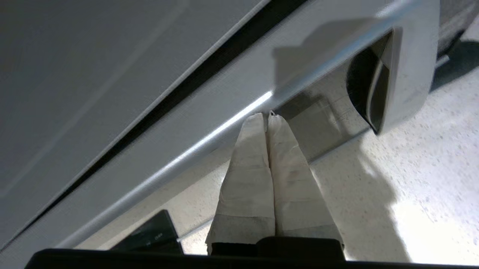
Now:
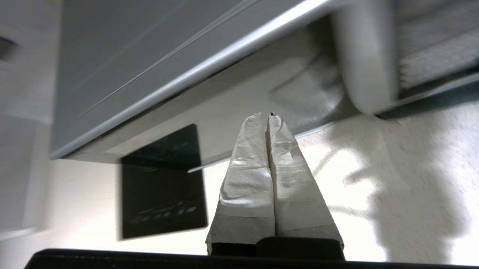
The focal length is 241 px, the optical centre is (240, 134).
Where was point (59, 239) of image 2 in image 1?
out of view
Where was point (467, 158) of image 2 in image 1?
[445, 165]
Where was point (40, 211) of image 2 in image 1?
out of view
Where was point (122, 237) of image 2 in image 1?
out of view
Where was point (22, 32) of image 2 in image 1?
out of view
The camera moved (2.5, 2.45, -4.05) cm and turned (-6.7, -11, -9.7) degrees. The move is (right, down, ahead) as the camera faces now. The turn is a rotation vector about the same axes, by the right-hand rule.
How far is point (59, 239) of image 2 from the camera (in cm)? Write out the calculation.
Same point in image 1: out of view, so can't triangulate
Depth ≈ 91.1 cm
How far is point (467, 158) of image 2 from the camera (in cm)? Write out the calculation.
Same point in image 1: (445, 165)
Lens distortion: small
Corrected for the turn = (445, 165) rotated by (6.7, 11, 9.7) degrees = (528, 185)
Parallax in x = 528 - 467 = 61 px
Pixels from centre = 528 - 240 = 288 px
Depth = (focal length * move right - pixels from centre * move ahead) / parallax = (241 * 2.5 - 288 * (-4.05)) / 61 = (602.5 - (-1166.4)) / 61 = 1768.9 / 61 = 29.0 cm
